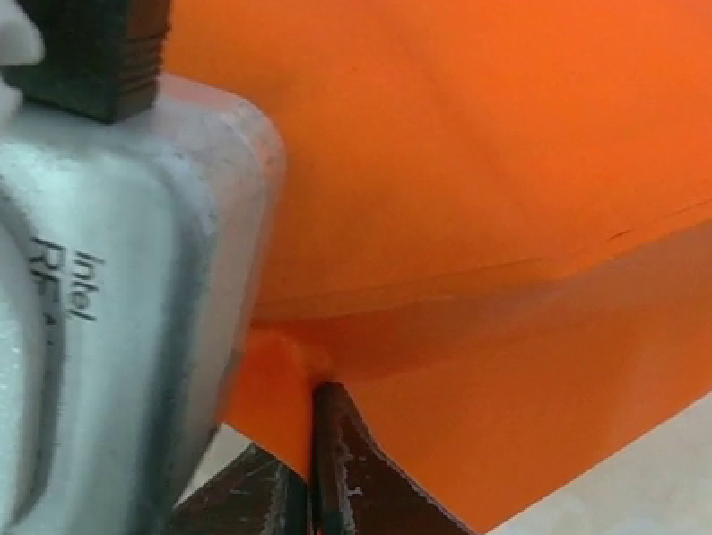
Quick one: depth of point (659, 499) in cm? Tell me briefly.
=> 29.3 cm, roughly.
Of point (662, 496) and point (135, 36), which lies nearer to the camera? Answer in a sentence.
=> Point (135, 36) is in front.
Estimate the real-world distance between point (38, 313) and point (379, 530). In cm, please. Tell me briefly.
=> ~4.1 cm
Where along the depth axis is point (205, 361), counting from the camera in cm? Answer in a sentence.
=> The depth is 6.9 cm.
